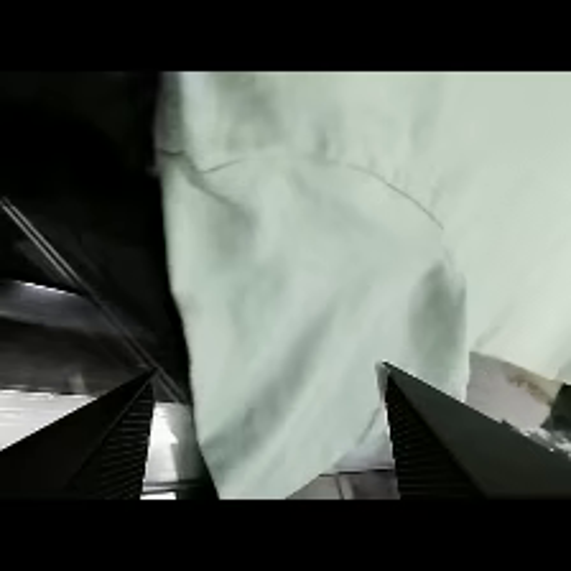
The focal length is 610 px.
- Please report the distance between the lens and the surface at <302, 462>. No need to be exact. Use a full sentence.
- The z-distance from the camera to the surface at <302, 462> is 32 cm.
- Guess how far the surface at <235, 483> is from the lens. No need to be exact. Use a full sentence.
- The camera sees the surface at <235, 483> at a depth of 27 cm.
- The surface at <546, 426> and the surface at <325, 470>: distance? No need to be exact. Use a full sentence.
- Going straight from the surface at <546, 426> to the surface at <325, 470> covers 52 cm.
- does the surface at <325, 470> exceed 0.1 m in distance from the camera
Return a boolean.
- True
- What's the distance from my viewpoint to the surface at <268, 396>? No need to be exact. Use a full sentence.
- The distance from the camera to the surface at <268, 396> is 26 cm.
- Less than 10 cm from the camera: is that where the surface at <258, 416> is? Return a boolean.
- False
